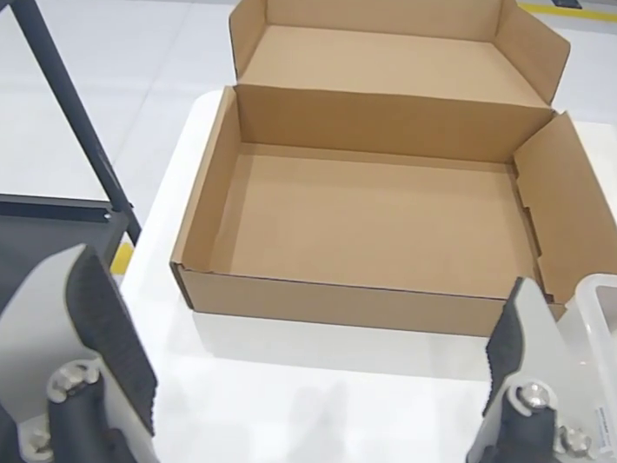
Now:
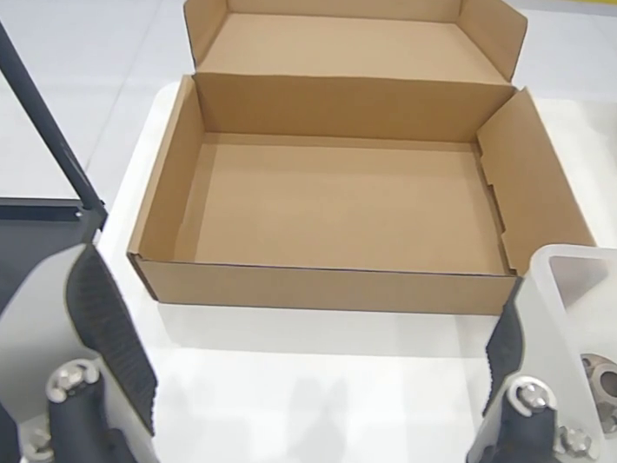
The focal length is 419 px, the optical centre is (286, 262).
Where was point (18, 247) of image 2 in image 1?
[46, 246]
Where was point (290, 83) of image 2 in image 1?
[330, 98]
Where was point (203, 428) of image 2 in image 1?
[235, 442]
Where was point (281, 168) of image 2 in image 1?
[316, 181]
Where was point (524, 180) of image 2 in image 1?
[564, 204]
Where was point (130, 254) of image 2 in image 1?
[173, 263]
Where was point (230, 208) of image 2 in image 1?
[265, 219]
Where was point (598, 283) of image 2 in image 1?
out of view
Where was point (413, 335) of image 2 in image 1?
[448, 357]
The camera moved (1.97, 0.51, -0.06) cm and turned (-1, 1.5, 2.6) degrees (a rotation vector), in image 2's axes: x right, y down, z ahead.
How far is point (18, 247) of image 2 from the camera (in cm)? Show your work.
Same point in image 1: (46, 246)
Lens distortion: too large to triangulate
Depth by eye ≈ 55.3 cm
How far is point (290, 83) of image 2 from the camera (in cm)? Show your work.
Same point in image 1: (330, 98)
Lens distortion: small
With the camera's turn undone = (330, 98) rotated by (1, -1.5, -2.6) degrees = (312, 88)
Disparity in x = 312 − 290 = 22 px
Pixels from centre = 312 − 286 = 26 px
Depth = (focal length × move right − pixels from centre × move ahead) / disparity = (419 × 1.97 − 26 × (-0.06)) / 22 = (825.43 − (-1.56)) / 22 = 826.99 / 22 = 37.6 cm
